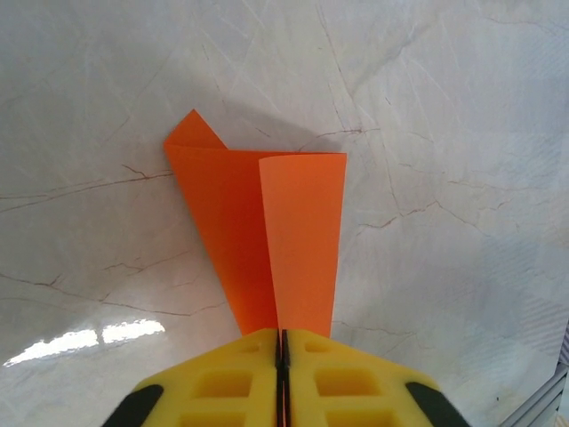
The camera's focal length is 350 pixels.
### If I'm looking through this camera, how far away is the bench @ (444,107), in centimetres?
19.5

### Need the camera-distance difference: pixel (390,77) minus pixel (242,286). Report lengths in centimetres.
3.6

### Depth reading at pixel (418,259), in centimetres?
21.0

